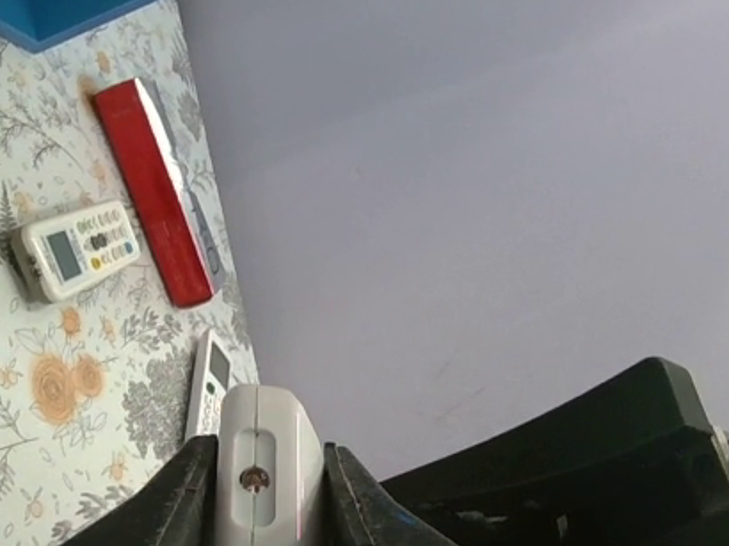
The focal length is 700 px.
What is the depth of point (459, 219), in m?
0.757
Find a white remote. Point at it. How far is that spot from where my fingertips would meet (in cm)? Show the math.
Where the fingertips would meet: at (271, 459), depth ≈ 14.9 cm
White remote: at (68, 251), depth ≈ 44.0 cm
Ahead = object depth − fingertip depth = 44.0 − 14.9 = 29.1 cm
Right of the fingertips ≈ -13.1 cm
Down from the fingertips ≈ -9.6 cm
Total distance = √(ahead² + right² + down²) = √(29.1² + (-13.1)² + (-9.6)²) = 33.3 cm
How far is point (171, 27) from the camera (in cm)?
76.9
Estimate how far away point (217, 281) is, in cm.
61.5
